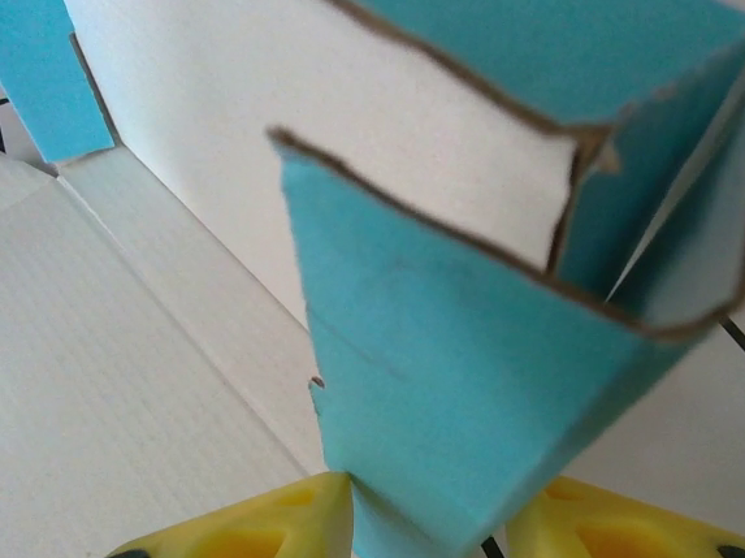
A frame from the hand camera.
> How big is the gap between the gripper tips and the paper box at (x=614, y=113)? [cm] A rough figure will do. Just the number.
8
